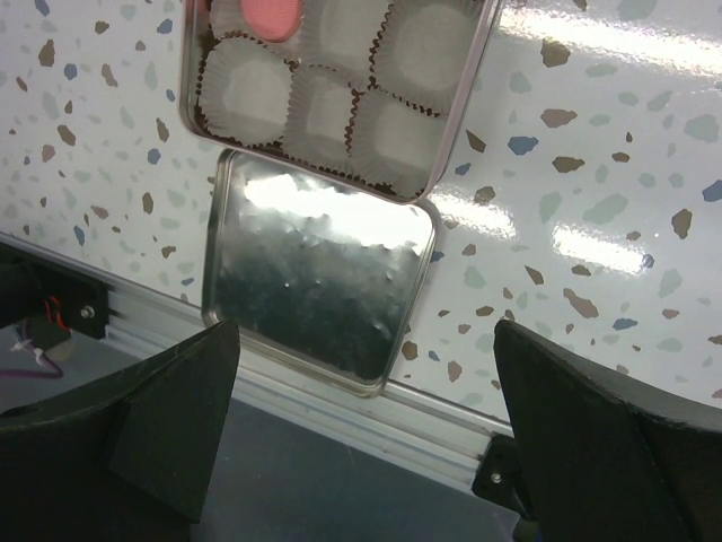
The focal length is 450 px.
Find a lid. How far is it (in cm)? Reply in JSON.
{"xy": [317, 262], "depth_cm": 37.4}
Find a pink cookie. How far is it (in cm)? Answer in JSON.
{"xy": [274, 19], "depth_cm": 30.0}
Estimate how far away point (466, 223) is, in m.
0.327
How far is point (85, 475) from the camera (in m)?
0.070
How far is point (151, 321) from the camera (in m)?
0.458
